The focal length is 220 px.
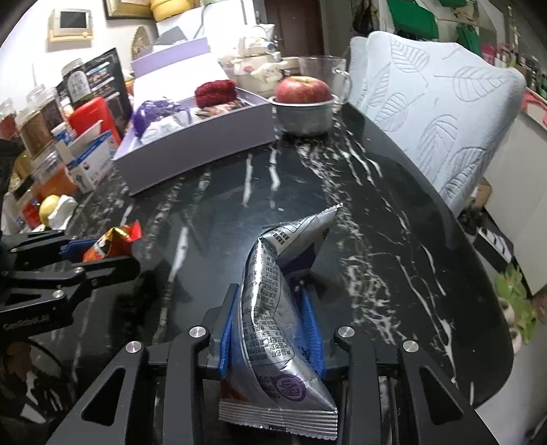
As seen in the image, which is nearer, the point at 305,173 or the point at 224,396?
the point at 224,396

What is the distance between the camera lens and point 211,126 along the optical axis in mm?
247

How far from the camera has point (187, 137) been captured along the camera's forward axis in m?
0.24

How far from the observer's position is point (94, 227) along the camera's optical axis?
220 mm

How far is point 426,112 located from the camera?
0.977 feet

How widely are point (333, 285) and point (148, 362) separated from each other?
0.12m

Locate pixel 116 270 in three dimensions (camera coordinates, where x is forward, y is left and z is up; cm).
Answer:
(11.6, 10.5, -3.1)

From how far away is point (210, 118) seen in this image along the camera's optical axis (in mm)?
240

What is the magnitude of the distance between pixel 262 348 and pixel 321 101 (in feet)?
0.90

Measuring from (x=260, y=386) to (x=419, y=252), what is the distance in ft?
0.50

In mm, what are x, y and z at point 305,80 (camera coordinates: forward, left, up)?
(251, -43, 193)

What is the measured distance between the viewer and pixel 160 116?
0.33m

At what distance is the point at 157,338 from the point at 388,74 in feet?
2.01

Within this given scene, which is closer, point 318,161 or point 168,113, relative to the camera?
point 318,161

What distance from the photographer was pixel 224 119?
247 millimetres

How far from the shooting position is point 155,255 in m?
0.17

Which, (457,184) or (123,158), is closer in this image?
(123,158)

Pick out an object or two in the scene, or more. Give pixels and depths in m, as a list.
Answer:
- crumpled silver foil pouch [277, 309]: 0.085 m
